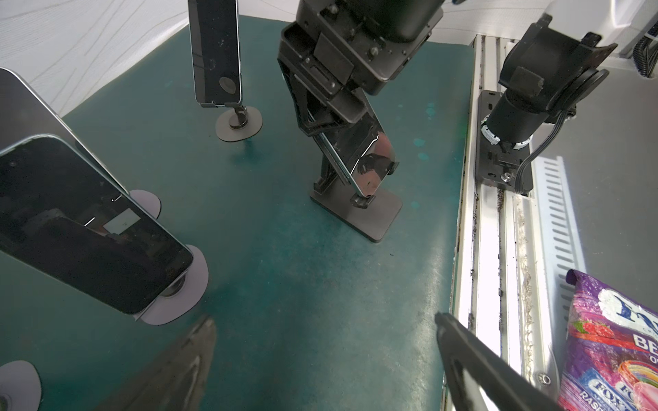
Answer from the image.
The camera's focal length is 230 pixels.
> With pixel columns counted from the left edge, is the centre column minus the phone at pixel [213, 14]'s column positive or negative?
Positive.
> For the round-based stand at pixel [229, 134] to be kept by the crop, which half of the frame should be trimmed off, right or left?
Right.
> Suppose the phone stays put and the gripper edges right from the camera's view. Does the gap between them shrink?
No.
